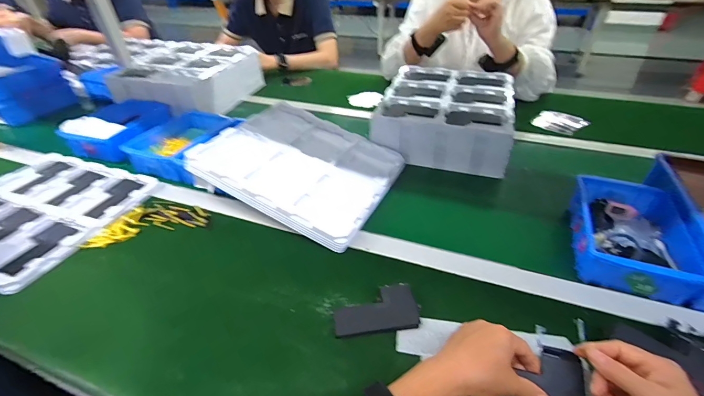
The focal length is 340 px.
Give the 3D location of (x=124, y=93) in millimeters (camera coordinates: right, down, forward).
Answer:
(-612, -282, 917)

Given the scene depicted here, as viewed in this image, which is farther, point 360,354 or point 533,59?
point 533,59

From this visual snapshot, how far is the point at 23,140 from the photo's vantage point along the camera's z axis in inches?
37.73

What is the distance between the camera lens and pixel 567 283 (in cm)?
48.1

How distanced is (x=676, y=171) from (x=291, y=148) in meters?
0.714

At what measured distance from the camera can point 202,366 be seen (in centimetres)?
39.6

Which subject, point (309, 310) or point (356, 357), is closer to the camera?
point (356, 357)

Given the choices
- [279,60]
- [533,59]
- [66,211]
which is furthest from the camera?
[279,60]

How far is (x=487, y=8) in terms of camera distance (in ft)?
2.906

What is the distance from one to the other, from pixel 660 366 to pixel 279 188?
527 mm

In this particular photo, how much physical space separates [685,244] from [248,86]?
1086 mm

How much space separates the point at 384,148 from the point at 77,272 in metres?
0.579

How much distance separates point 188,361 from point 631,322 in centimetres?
56.5

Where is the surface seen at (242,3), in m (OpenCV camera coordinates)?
(-0.424, -0.756, 1.313)

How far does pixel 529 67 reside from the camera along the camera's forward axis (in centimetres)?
102.4

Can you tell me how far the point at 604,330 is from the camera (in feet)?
1.371

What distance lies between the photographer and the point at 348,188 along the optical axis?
613 mm

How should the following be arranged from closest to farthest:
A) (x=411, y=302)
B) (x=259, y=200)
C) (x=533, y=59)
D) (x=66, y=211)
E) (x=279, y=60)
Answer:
(x=411, y=302) → (x=259, y=200) → (x=66, y=211) → (x=533, y=59) → (x=279, y=60)

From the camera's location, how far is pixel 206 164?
0.580 metres

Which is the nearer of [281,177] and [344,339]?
[344,339]

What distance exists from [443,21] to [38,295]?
102.7 cm

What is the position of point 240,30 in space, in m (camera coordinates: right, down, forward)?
(-0.459, -0.693, 1.396)

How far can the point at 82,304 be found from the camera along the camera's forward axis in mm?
476
